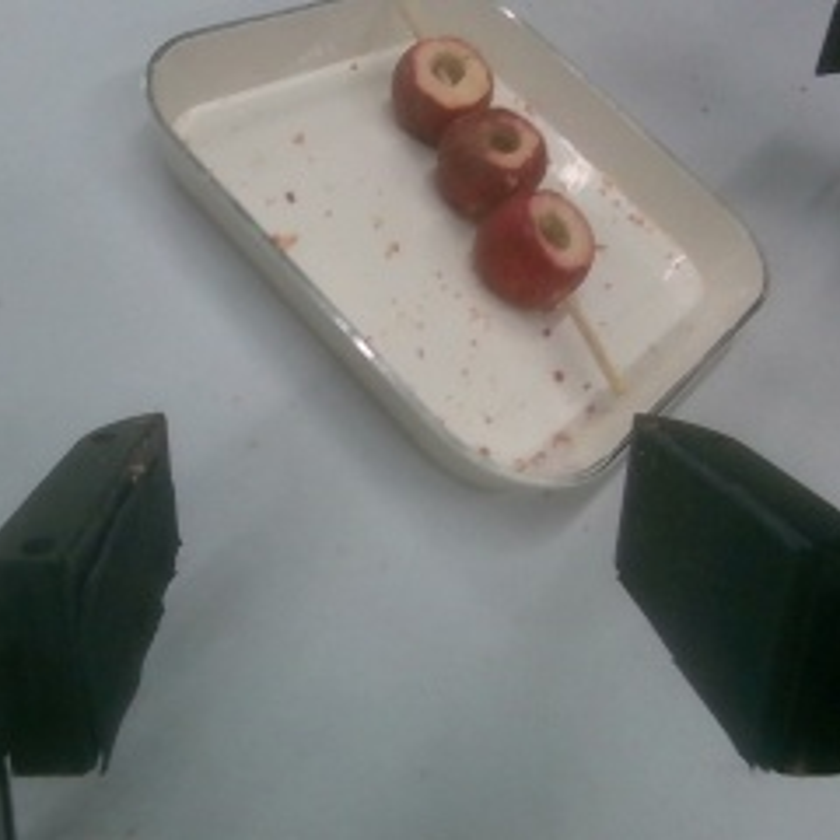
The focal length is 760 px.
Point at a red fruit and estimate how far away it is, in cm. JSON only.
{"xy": [442, 75], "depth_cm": 22.7}
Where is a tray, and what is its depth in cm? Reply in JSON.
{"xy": [292, 159], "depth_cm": 20.9}
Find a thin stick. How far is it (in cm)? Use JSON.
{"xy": [575, 313], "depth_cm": 21.0}
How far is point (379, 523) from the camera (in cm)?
16.4
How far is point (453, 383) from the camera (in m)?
0.187
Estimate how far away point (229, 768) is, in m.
0.130
